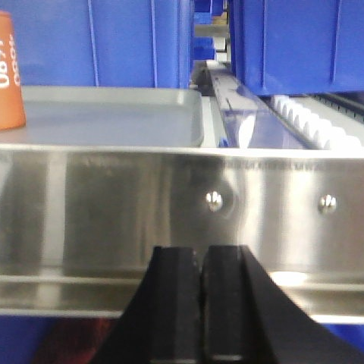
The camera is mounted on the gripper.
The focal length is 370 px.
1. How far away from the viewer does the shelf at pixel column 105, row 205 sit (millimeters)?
195 mm
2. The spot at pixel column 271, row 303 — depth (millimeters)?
81 mm
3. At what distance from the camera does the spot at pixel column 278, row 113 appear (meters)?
0.503 m
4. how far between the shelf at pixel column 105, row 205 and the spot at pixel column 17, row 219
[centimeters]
4.6 cm
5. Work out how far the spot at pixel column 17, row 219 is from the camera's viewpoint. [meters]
0.200 m
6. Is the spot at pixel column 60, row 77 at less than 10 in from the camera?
no
